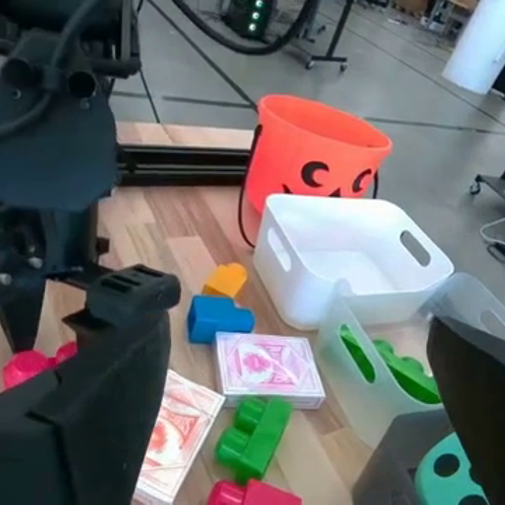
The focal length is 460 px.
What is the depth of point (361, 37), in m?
6.009
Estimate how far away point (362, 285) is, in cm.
55.7
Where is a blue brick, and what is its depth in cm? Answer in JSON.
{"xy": [216, 316], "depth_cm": 41.1}
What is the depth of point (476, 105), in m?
5.326
